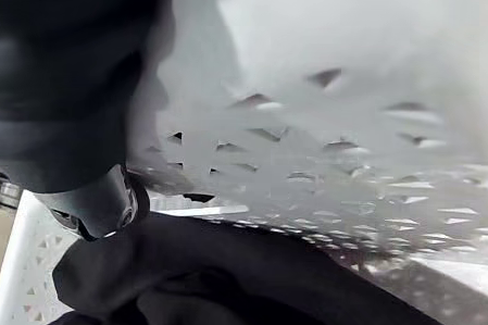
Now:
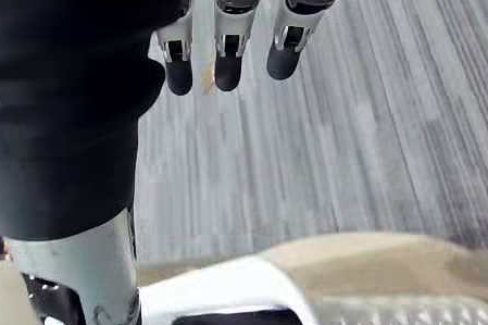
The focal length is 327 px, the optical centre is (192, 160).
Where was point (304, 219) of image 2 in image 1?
hidden
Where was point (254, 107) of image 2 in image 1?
hidden
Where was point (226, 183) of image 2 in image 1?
hidden
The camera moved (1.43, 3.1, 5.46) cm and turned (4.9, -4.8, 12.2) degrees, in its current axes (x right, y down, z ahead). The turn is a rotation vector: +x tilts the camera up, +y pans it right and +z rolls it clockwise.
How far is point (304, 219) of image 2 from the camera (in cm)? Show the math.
Same point in image 1: hidden, so can't triangulate
Estimated depth: about 85.2 cm
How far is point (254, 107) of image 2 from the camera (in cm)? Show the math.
Same point in image 1: hidden, so can't triangulate
Estimated depth: about 110.7 cm
